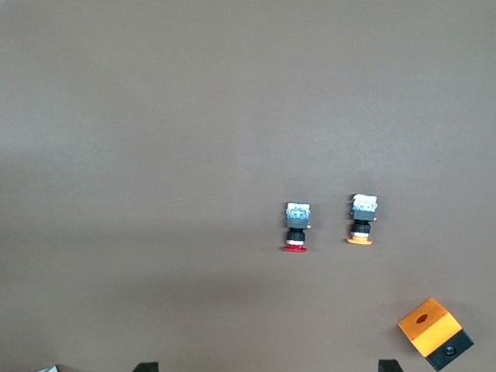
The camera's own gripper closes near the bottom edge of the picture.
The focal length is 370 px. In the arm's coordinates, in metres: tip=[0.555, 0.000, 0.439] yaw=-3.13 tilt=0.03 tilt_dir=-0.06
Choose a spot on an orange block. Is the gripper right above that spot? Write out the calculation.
Orange block: pixel (434, 334)
Where the gripper would land: (291, 240)
Gap right in the picture ~ 0.209 m
Gap up in the picture ~ -0.137 m
Picture right, in the arm's axes = (cos(yaw), sin(yaw)) = (cos(-3.13), sin(-3.13)) = (-1.000, -0.012)
Picture up, in the arm's axes = (-sin(yaw), cos(yaw)) = (0.012, -1.000)
Move = gap right * picture right + gap up * picture up = 0.209 * (-1.000, -0.012) + (-0.137) * (0.012, -1.000) = (-0.211, 0.134) m
Target = tip + move = (0.555, 0.000) + (-0.211, 0.134) = (0.344, 0.134) m
Distance to move = sqrt((-0.211)**2 + 0.134**2) = 0.250 m
Lined up (within 0.02 m)? 0.250 >= 0.02, so no
